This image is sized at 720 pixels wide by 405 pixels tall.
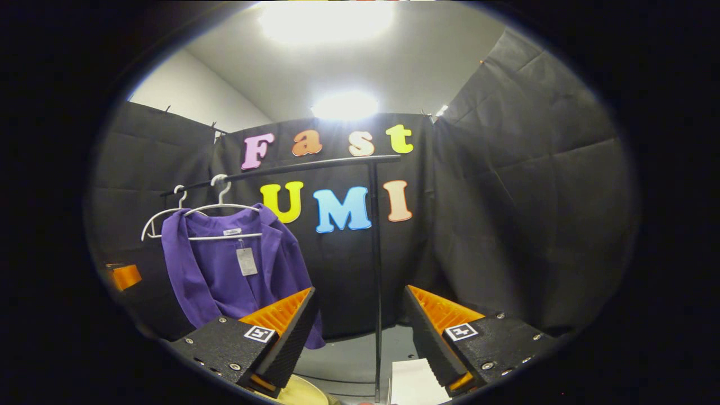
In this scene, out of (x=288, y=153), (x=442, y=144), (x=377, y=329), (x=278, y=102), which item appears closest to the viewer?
(x=377, y=329)

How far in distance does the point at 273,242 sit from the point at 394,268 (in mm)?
989

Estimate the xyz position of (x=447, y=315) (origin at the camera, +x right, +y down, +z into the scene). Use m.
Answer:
(0.058, 0.083, 0.090)

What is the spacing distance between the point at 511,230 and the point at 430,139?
101.1cm

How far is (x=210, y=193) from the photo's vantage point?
1102 mm

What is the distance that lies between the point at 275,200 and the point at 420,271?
4.044 feet

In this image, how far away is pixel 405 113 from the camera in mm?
1332

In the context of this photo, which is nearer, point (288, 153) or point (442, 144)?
point (442, 144)

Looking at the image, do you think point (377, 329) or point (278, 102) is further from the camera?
point (278, 102)

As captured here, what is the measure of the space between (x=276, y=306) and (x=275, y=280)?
16.26 inches

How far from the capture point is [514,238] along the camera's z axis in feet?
1.695

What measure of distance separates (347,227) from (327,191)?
12.19 inches

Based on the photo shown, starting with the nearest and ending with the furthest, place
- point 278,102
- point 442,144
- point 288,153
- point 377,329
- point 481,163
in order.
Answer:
point 377,329, point 481,163, point 442,144, point 288,153, point 278,102

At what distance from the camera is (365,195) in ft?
3.992

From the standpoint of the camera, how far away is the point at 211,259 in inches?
14.52

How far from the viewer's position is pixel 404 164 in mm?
1273

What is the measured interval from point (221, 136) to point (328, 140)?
111.5cm

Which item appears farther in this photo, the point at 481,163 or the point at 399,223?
the point at 399,223

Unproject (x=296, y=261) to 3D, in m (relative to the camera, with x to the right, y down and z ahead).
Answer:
(-0.204, 0.193, 0.520)

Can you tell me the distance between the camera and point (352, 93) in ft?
8.442

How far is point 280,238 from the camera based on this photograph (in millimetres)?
446

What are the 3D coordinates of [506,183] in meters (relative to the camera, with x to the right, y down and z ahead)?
(0.604, -0.111, 0.563)

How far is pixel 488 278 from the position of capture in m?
0.592
